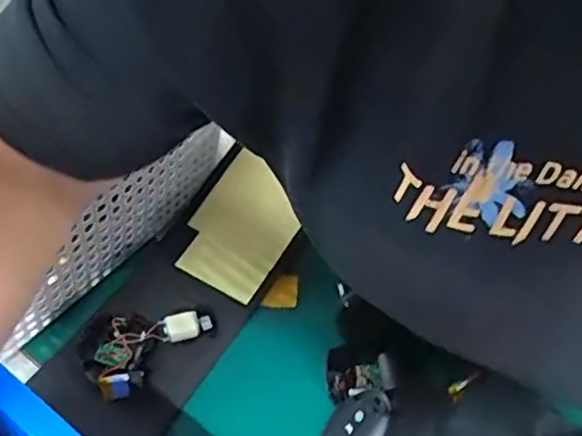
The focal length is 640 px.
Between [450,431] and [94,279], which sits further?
[94,279]

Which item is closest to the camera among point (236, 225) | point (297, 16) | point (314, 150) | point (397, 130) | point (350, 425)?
point (297, 16)

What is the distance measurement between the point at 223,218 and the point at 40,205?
0.281 meters

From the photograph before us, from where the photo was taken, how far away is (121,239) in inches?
20.41

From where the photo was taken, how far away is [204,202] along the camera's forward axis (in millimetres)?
577

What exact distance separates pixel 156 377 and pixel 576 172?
34.1cm

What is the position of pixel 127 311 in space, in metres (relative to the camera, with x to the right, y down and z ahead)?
(-0.136, 0.077, 0.519)

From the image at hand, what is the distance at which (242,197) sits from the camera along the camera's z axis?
579 millimetres

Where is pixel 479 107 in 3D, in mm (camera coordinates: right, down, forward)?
(65, -38, 223)

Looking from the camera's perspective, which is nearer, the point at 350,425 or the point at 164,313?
the point at 350,425

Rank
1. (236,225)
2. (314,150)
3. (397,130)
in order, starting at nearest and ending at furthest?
(397,130) < (314,150) < (236,225)

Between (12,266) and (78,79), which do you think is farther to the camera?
(12,266)

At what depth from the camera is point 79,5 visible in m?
0.241

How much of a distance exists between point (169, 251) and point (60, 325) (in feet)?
0.369

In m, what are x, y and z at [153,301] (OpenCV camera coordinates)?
(-0.115, 0.070, 0.527)

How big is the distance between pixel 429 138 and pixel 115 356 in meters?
0.338

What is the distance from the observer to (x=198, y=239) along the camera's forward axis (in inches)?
22.34

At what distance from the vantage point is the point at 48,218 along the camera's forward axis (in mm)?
308

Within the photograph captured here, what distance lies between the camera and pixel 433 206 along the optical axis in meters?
0.252

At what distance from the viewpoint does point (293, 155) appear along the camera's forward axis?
0.282m

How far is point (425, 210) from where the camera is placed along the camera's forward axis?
254 millimetres

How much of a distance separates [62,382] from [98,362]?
1.16 inches

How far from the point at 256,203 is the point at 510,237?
0.347m
